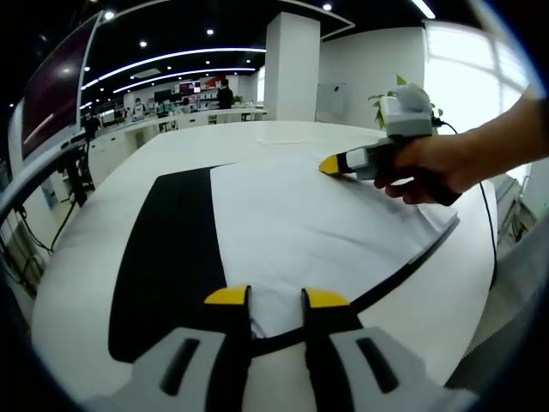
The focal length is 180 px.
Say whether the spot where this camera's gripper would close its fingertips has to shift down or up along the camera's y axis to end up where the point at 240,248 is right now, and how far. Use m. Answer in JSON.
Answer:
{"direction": "up", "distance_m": 0.020}

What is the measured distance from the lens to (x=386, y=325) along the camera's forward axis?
0.09 m

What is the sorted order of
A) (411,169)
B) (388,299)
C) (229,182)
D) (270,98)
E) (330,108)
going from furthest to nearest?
(330,108)
(270,98)
(229,182)
(411,169)
(388,299)

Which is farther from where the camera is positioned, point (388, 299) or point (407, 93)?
point (407, 93)

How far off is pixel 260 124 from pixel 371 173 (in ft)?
2.49

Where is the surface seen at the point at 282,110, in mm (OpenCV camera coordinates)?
(97, -1501, 2572)

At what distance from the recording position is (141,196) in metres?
0.23

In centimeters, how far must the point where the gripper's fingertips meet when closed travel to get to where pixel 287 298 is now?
0.8

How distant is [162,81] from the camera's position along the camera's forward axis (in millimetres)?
4377

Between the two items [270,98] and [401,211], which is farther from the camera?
[270,98]

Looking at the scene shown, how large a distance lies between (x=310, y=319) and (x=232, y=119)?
5.07 m

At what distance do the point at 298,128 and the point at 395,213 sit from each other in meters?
0.71

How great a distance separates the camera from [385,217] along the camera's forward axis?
7.47 inches

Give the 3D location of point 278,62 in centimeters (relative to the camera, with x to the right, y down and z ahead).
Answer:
(2.9, -218.0, 211.4)

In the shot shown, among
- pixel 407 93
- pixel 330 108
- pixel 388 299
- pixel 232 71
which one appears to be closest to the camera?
pixel 388 299

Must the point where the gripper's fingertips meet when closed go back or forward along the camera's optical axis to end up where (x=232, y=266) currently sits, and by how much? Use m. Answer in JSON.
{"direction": "forward", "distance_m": 0.024}

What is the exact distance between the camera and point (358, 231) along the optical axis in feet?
0.56

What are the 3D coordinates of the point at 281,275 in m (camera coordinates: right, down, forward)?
(0.004, 0.054, 0.133)

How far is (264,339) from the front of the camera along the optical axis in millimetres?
91

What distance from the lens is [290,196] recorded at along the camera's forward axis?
232 mm

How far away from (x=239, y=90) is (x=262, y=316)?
24.108 feet

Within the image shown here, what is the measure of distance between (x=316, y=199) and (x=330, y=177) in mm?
80

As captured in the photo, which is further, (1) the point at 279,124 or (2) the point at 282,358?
(1) the point at 279,124

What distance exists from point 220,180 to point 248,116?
15.480ft

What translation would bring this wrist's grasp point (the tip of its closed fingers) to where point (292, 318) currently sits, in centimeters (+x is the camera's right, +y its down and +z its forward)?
(0.7, 1.6, -1.3)

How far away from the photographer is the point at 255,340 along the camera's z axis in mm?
90

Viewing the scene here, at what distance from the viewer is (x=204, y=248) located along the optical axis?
0.16 metres
